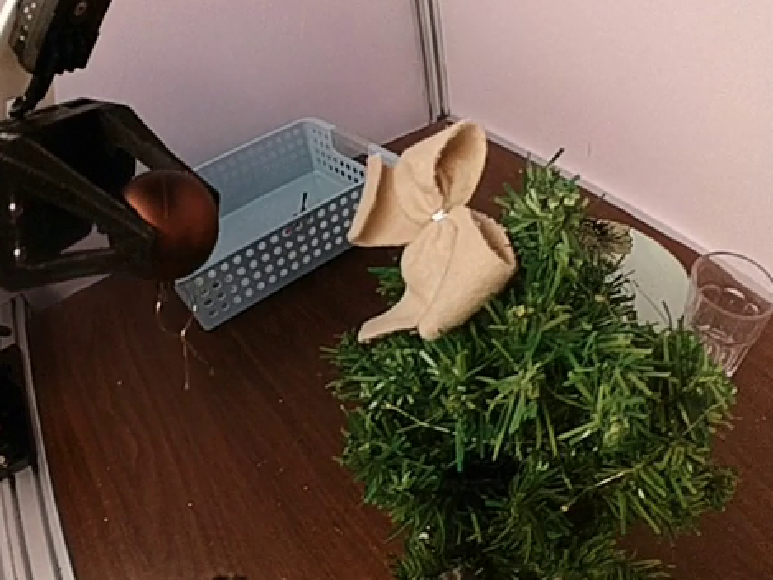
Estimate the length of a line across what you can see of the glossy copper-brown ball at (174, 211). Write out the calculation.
Physical size ≈ 4.4 cm
Edge pixels: (161, 171), (194, 271)
Apparent size = √((194 - 161)² + (271 - 171)²) = 105 px
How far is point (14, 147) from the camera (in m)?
0.19
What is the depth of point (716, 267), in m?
0.41
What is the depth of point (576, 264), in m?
0.17
